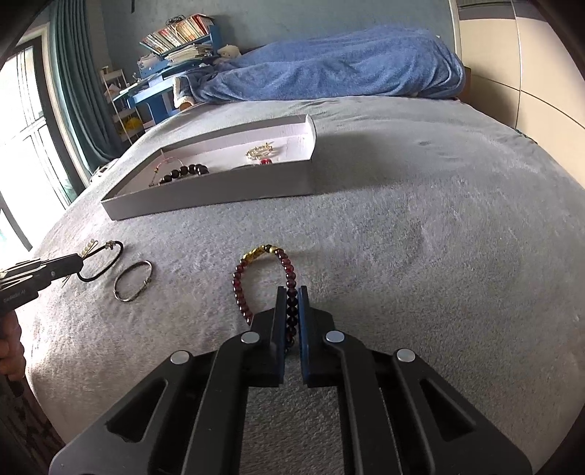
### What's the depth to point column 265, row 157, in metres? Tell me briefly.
Point column 265, row 157 lies at roughly 0.297 metres from the camera.

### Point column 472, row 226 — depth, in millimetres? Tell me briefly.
Point column 472, row 226 has a depth from the camera of 150 millimetres.

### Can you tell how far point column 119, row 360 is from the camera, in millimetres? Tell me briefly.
Point column 119, row 360 sits 106 millimetres from the camera.

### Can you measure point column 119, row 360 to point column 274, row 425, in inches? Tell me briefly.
Point column 274, row 425 lies at a distance from point column 119, row 360 of about 4.5 inches.

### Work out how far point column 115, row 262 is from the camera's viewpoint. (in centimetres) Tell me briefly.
The depth of point column 115, row 262 is 18.7 centimetres.

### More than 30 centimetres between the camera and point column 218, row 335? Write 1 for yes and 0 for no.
0

